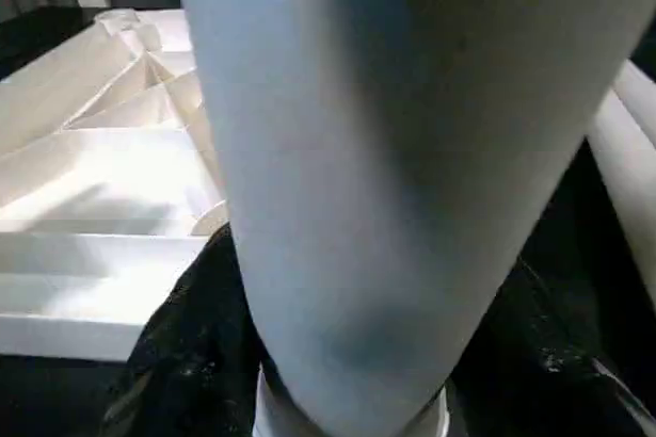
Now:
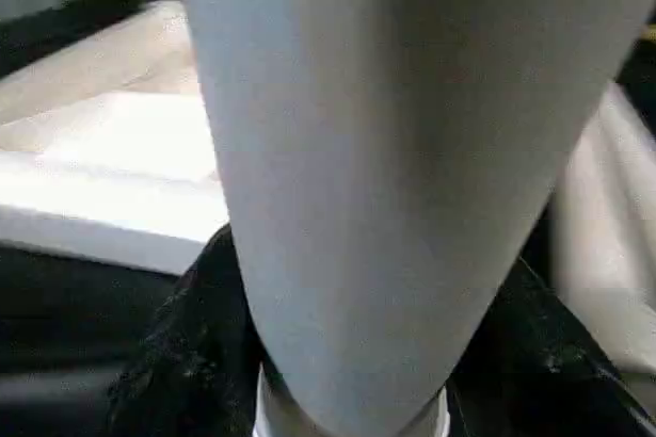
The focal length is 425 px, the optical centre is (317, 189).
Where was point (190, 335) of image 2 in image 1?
on the gripper
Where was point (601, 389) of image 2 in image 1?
on the gripper
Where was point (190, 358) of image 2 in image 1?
on the gripper
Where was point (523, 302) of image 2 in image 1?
on the gripper
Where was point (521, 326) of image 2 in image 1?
on the gripper
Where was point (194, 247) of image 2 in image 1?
hidden
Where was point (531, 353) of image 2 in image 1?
on the gripper
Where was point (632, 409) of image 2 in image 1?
on the gripper
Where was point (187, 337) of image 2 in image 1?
on the gripper
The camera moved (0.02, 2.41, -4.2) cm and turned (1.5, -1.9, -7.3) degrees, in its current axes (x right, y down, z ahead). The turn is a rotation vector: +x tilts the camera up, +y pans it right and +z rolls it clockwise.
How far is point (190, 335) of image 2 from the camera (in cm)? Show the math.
Same point in image 1: it moves with the camera, so can't triangulate
Depth by eye ≈ 6.5 cm
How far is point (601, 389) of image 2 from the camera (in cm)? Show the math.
Same point in image 1: it moves with the camera, so can't triangulate
Depth by eye ≈ 5.8 cm
